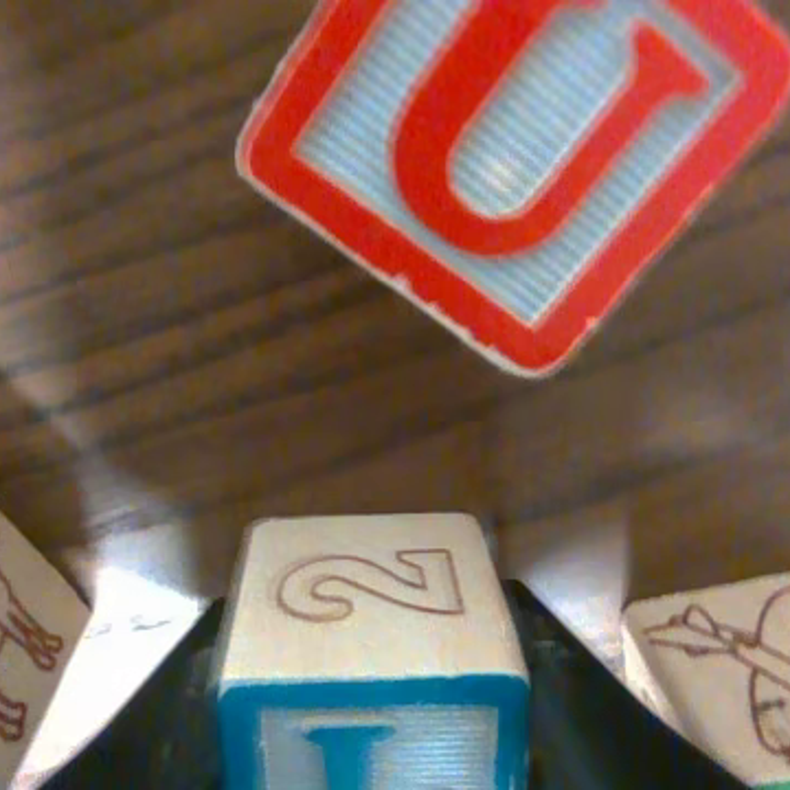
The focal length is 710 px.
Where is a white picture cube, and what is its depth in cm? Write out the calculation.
Location: (369, 668)
Edges: (224, 651), (518, 651)
Span in the image = 518 - 224 = 294 px
True span: about 3.0 cm
Distance from the camera = focal length * true span / span in the image = 710 * 3.0 / 294 = 7.2 cm
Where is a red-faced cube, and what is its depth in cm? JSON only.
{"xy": [497, 139], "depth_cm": 5.1}
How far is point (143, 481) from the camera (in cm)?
9.4
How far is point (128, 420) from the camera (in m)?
0.091
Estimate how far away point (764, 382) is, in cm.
9.1
